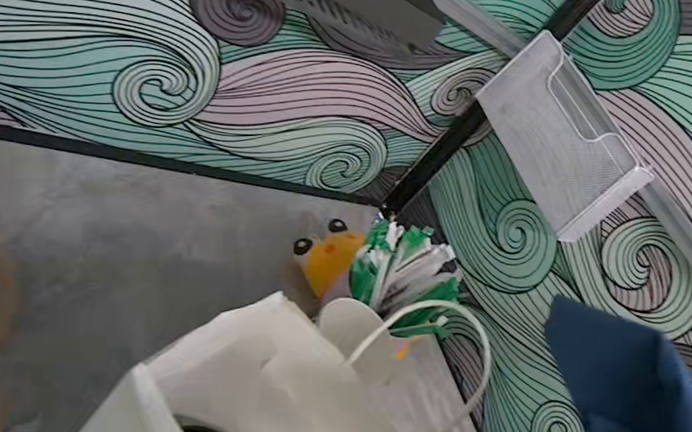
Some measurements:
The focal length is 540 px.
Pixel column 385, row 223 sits 60.4 centimeters from the camera.
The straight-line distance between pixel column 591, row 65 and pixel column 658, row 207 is 25.3 centimeters.
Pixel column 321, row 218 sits 91.1 centimeters from the camera.
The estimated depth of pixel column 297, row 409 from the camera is 39.9 centimeters.
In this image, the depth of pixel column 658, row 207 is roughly 67.9 centimeters.
